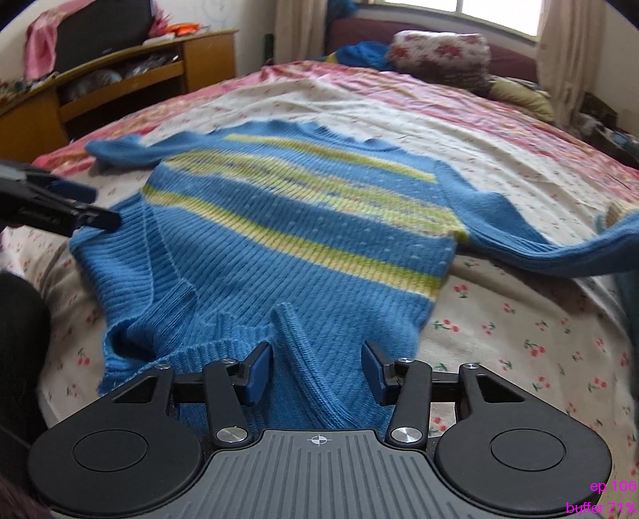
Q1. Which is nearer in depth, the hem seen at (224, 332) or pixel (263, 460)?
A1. Pixel (263, 460)

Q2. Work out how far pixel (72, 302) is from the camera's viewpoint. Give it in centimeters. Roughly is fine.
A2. 21 cm

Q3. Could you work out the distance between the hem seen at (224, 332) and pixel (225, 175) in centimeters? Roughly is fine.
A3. 21 cm

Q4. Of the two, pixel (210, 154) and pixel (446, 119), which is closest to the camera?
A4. Pixel (210, 154)

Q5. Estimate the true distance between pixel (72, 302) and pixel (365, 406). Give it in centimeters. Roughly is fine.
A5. 28 cm

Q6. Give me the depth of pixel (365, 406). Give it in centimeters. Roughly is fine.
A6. 15 cm

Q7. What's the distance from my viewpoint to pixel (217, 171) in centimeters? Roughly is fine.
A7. 32 cm

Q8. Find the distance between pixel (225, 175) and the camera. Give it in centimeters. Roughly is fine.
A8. 31 cm

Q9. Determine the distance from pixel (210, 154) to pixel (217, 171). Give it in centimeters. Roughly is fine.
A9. 5 cm

